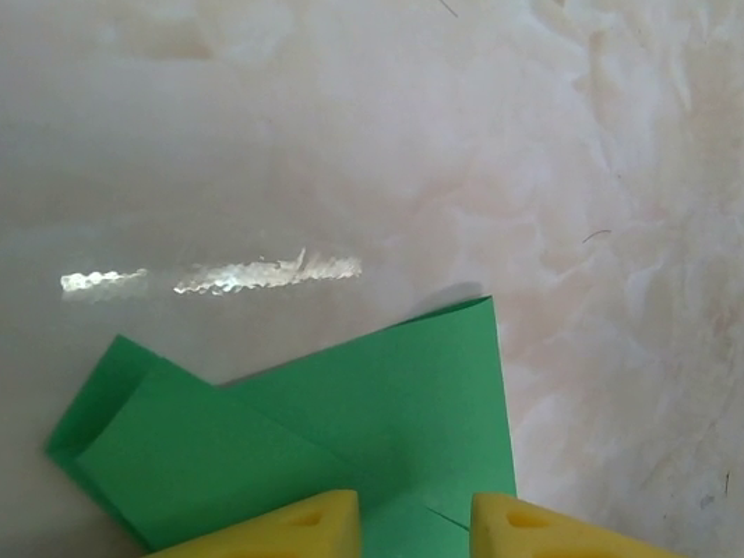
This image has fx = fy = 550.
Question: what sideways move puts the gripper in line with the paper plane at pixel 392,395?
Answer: Left 0.4 cm.

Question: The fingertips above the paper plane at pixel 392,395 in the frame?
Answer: No.

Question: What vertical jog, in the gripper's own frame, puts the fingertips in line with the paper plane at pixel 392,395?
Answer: Up 1.6 cm.

